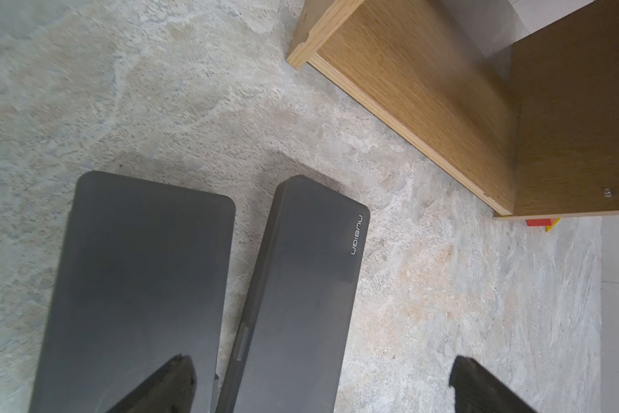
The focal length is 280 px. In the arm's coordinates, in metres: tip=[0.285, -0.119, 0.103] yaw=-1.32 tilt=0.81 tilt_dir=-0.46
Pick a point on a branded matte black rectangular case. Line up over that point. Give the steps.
Branded matte black rectangular case: at (275, 407)
Spot straight below the gripper: (246, 316)
Error right in the image: about 0.017 m
Error up in the image: about -0.049 m
Image right, in the arm's axes = (cos(yaw), sin(yaw)) = (cos(-1.32), sin(-1.32)) = (0.248, -0.969)
Image up, in the arm's axes = (-sin(yaw), cos(yaw)) = (0.969, 0.248)
Move = error right * image right + error up * image up = 0.017 * (0.248, -0.969) + (-0.049) * (0.969, 0.248) = (-0.043, -0.029) m
New position = tip + move = (0.285, -0.119) + (-0.043, -0.029) = (0.242, -0.148) m
Length of the move = sqrt((-0.043)^2 + (-0.029)^2) = 0.052 m
Lined up before the move (within 0.02 m)? 0.052 >= 0.02, so no
